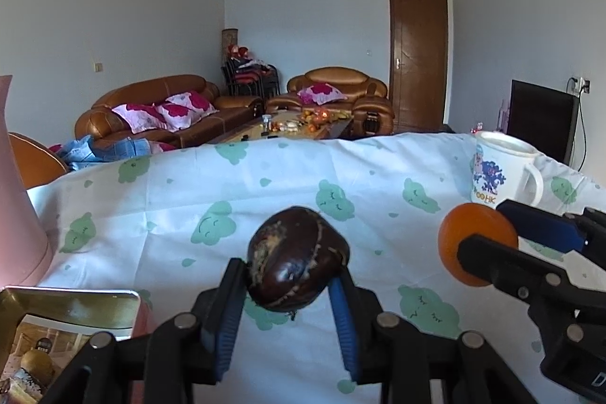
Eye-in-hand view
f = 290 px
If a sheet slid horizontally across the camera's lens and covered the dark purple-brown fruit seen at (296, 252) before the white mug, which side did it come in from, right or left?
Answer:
left
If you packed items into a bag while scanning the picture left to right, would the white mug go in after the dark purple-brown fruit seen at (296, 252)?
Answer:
yes
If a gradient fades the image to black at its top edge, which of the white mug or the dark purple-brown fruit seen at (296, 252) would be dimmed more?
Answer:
the white mug
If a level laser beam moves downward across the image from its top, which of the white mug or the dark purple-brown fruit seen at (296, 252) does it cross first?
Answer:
the white mug
